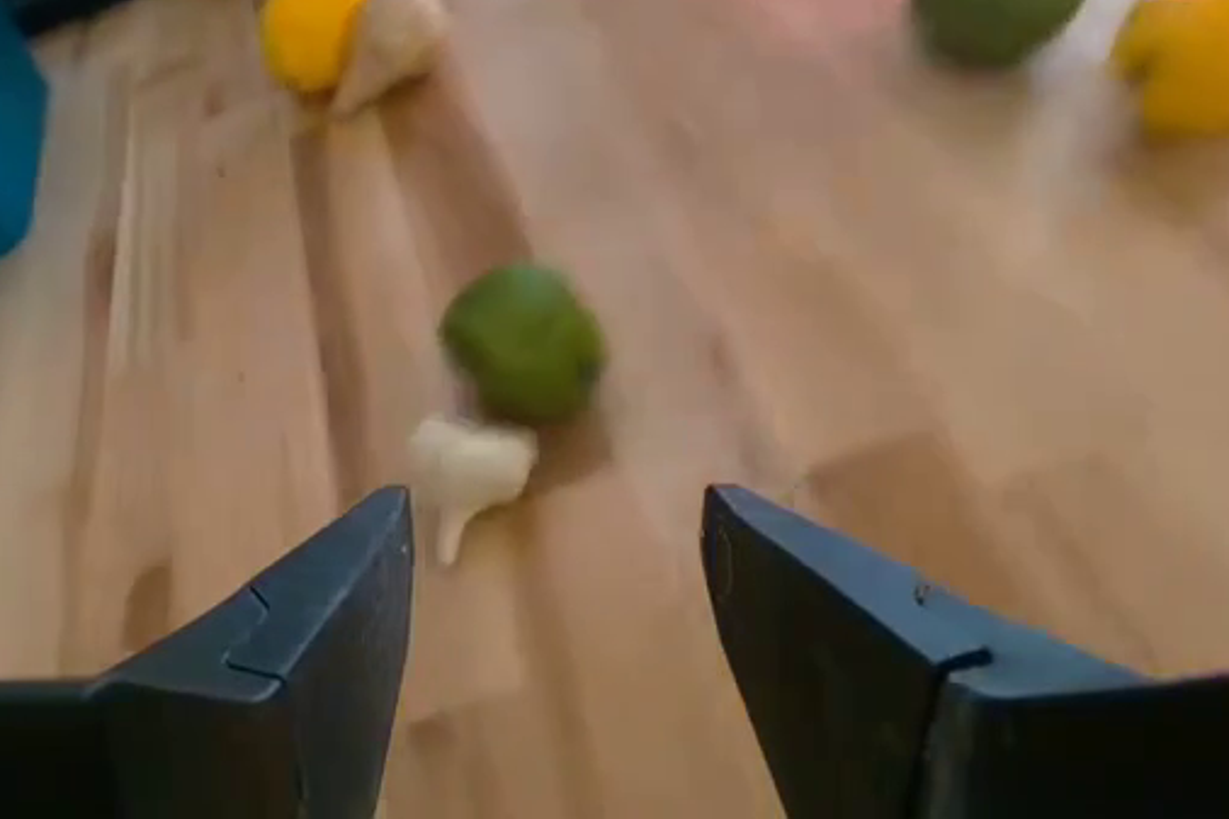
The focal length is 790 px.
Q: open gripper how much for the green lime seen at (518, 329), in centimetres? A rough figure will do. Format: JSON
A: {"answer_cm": 4}
